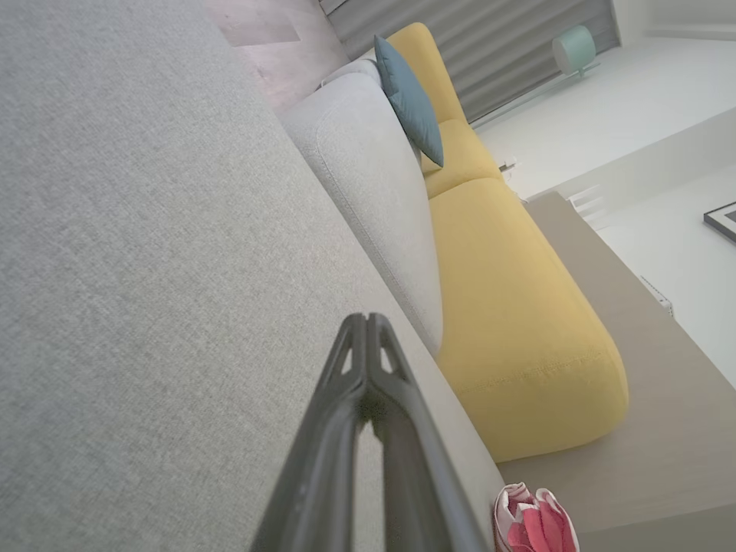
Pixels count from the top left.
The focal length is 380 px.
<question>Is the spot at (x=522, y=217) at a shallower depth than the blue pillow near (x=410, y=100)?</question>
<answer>yes</answer>
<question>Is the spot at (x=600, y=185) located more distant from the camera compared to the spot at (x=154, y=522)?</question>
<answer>yes</answer>
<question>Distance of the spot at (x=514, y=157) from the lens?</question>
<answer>2.455 m</answer>
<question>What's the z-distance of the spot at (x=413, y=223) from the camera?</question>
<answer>0.904 m</answer>
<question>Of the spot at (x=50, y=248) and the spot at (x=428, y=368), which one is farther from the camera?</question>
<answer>the spot at (x=428, y=368)</answer>
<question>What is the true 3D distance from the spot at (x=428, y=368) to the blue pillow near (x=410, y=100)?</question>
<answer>1.436 m</answer>
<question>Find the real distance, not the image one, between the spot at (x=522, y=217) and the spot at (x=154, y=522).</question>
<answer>1.355 m</answer>
